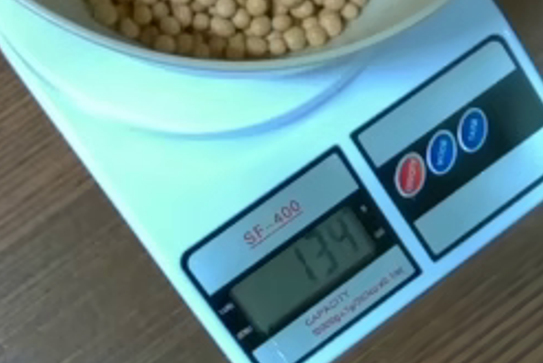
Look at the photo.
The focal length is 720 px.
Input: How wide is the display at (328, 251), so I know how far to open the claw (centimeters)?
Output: 2.0 centimeters.
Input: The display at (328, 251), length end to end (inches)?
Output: 2.0 inches.
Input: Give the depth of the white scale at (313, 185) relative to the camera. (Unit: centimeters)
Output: 24.8 centimeters.
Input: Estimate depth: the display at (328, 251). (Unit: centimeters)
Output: 25.2 centimeters.
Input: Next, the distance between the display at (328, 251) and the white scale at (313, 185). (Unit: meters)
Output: 0.024 meters.
